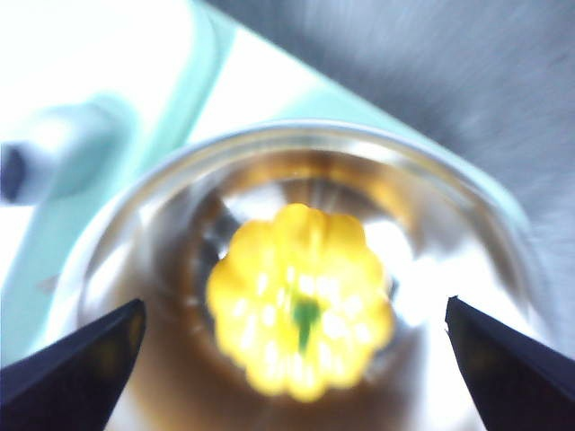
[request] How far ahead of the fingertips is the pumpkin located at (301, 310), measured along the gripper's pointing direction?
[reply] about 2.7 centimetres
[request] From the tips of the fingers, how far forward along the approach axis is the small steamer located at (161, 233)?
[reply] about 5.8 centimetres
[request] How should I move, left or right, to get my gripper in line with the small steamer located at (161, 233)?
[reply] left
